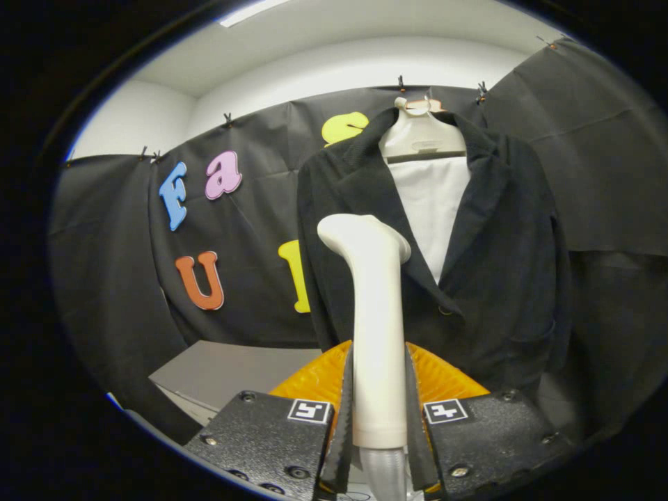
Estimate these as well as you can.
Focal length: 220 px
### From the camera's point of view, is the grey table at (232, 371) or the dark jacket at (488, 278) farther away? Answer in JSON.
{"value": "grey table"}

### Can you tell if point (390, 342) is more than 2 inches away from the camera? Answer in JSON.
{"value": true}

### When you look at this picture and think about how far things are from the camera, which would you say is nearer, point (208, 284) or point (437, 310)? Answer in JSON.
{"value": "point (437, 310)"}

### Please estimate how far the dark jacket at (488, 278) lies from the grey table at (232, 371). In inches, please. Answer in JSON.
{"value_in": 23.8}

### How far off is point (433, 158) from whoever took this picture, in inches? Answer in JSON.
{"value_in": 10.8}

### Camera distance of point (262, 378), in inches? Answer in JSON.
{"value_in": 16.6}

